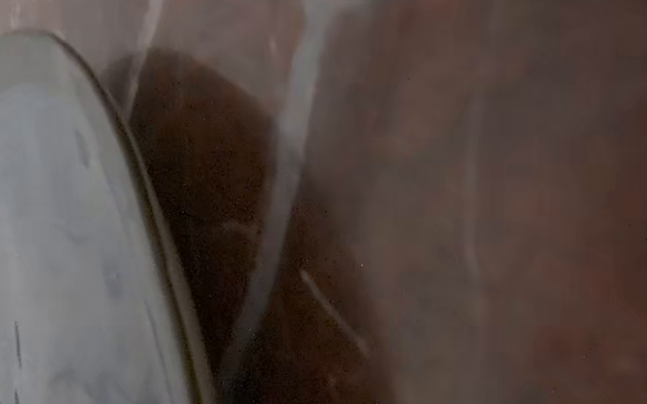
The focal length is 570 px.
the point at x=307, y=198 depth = 8 cm.
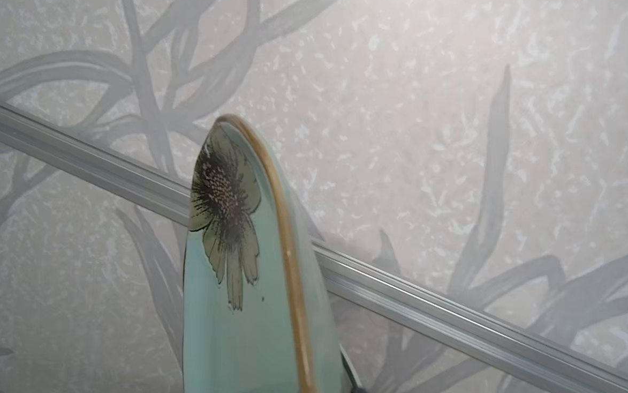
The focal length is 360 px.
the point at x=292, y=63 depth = 34 cm.
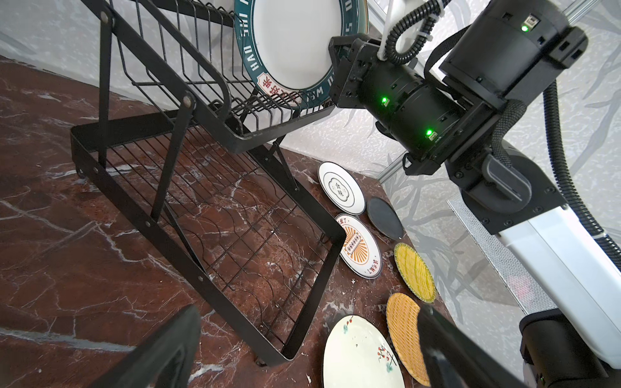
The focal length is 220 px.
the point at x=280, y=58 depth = 37 cm.
